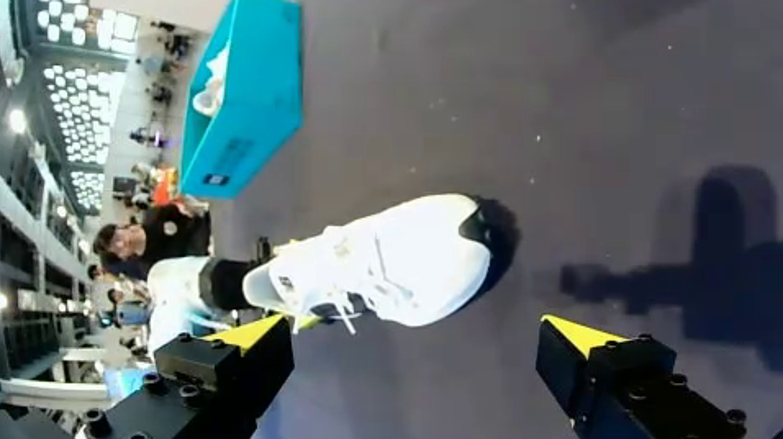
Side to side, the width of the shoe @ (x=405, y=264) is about 9 centimeters.
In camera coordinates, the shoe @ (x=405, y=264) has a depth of 26 centimeters.
